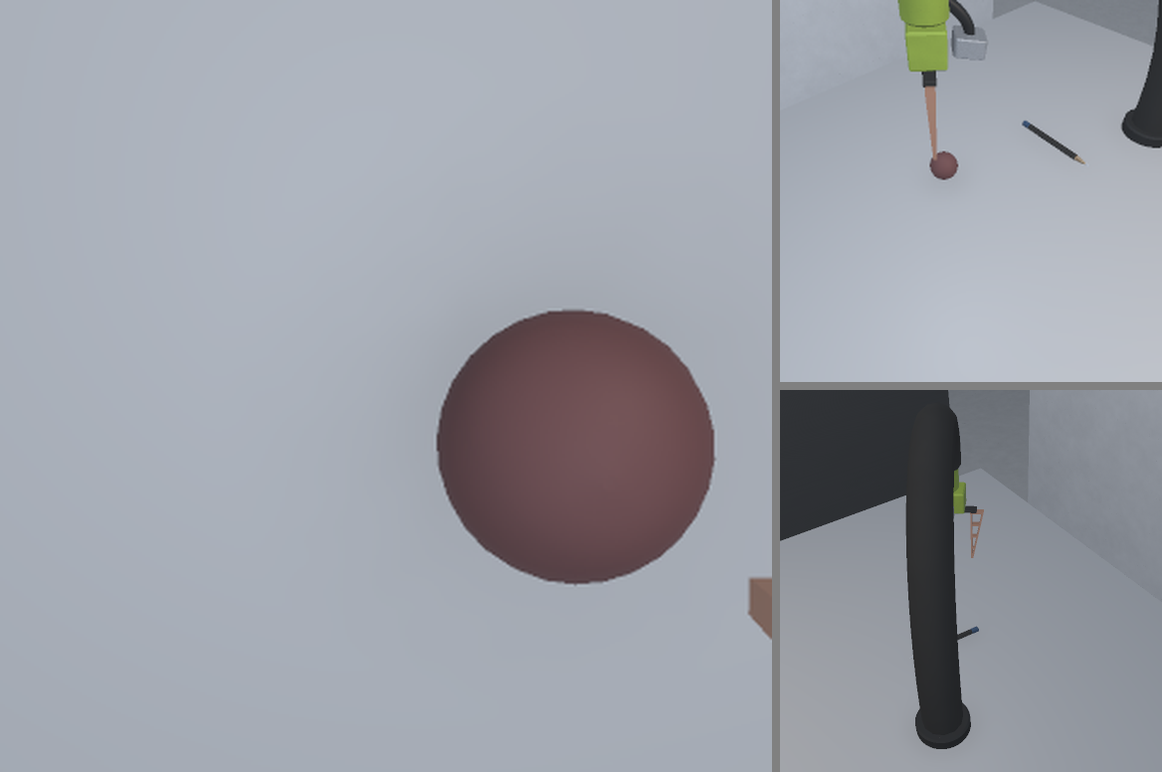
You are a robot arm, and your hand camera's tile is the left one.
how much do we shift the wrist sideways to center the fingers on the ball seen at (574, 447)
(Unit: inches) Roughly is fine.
Right by 1 inch.

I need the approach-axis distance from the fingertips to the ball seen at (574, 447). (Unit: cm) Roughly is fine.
1 centimeter.

